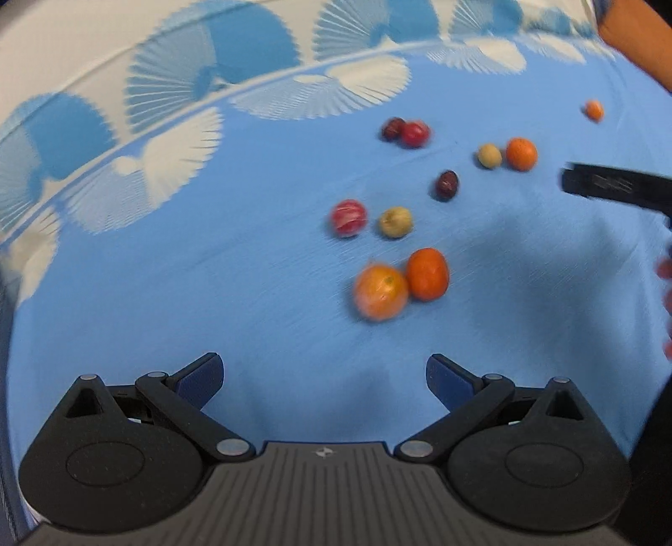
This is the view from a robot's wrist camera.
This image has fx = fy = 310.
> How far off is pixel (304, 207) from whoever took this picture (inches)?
11 in
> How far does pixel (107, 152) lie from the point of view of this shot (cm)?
36 cm
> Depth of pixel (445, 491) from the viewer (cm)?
5 cm
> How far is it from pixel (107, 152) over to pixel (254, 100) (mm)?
243 mm
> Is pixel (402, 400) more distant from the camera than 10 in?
No
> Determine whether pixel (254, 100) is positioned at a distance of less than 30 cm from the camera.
No
